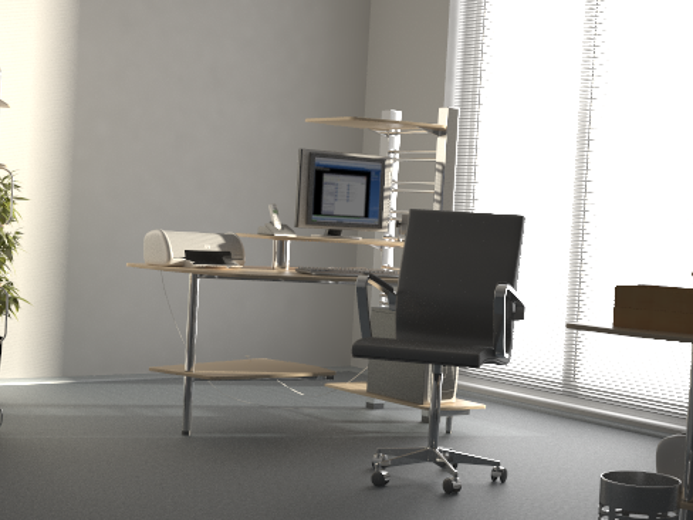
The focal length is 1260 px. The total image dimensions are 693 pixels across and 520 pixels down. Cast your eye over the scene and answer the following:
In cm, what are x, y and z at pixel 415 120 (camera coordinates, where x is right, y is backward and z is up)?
(43, -776, 86)

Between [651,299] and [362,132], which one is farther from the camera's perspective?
[362,132]

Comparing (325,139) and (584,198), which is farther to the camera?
(325,139)

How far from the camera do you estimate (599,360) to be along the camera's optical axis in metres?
6.53

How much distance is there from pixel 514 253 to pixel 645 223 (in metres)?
1.72

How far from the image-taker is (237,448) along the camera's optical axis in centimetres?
536

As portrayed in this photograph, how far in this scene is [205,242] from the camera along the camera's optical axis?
5.79 metres

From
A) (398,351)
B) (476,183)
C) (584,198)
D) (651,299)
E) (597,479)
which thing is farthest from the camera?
(476,183)

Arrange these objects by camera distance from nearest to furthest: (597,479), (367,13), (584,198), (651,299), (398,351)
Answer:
(651,299), (398,351), (597,479), (584,198), (367,13)

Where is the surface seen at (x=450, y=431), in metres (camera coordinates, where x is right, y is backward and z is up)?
(0.50, -5.95, -0.81)

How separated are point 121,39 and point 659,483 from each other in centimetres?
482

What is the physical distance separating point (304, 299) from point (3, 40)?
93.8 inches

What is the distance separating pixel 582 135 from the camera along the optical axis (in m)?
6.70

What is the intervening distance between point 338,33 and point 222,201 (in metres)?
1.35

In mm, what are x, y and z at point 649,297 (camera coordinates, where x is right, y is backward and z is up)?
(840, -3432, -104)

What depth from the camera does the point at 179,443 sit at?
541 centimetres

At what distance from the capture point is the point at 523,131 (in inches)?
285

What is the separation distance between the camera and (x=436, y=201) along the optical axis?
20.4 ft

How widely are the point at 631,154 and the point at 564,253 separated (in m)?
0.70

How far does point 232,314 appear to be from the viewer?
7.72m

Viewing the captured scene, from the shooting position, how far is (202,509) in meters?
4.25

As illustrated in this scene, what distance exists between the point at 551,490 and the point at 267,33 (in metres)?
3.95

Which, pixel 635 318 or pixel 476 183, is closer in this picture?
pixel 635 318
